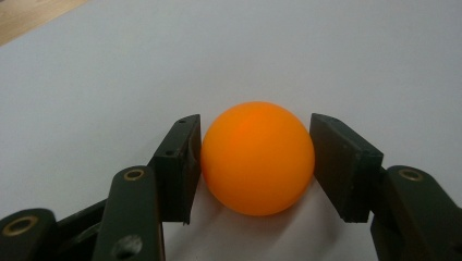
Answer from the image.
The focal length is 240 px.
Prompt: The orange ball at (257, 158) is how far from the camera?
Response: 7.7 cm

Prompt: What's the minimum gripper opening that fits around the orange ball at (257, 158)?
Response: 4.0 cm

